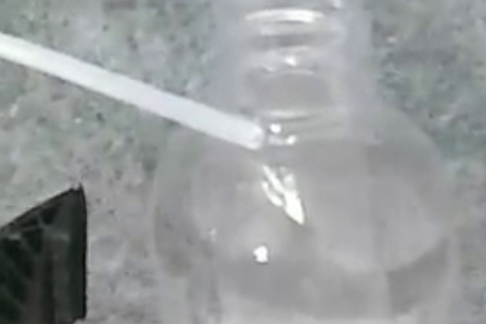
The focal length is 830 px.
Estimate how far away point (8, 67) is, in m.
0.132
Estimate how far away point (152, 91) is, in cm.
13.3
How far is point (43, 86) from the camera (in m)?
0.133
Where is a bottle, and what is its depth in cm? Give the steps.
Location: (303, 249)
Edges: (154, 251), (453, 251)
Apparent span = 453 - 154 = 299 px
True span ~ 5.2 cm
Distance = focal length * true span / apparent span = 830 * 5.2 / 299 = 14.4 cm
